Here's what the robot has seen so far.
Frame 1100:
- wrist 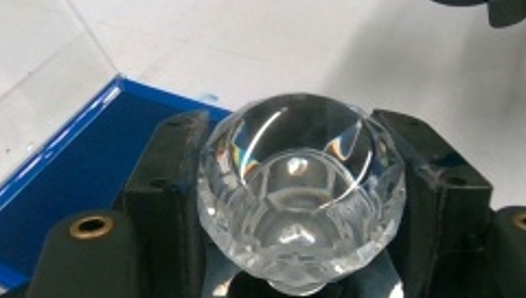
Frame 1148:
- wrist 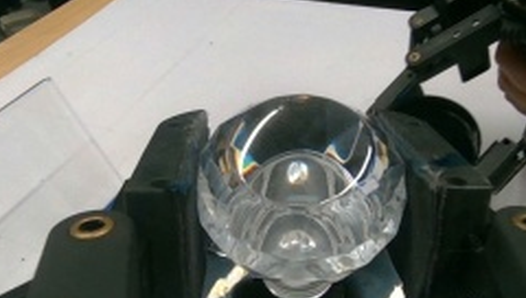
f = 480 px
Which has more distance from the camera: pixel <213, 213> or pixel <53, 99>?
That's pixel <53, 99>.
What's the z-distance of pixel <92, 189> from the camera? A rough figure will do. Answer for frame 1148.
About 12 inches.
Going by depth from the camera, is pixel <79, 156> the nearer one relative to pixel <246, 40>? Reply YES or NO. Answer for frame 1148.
YES
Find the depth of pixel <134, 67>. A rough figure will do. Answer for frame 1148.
I'd estimate 18 inches.
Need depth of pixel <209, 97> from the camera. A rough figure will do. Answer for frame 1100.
I'd say 12 inches.
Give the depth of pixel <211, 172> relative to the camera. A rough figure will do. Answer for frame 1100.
I'd say 4 inches.
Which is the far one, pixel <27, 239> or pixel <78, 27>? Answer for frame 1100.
Pixel <78, 27> is the farther one.
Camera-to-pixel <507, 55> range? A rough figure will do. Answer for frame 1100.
Around 12 inches.
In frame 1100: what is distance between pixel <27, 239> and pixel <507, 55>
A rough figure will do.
That's roughly 12 inches.
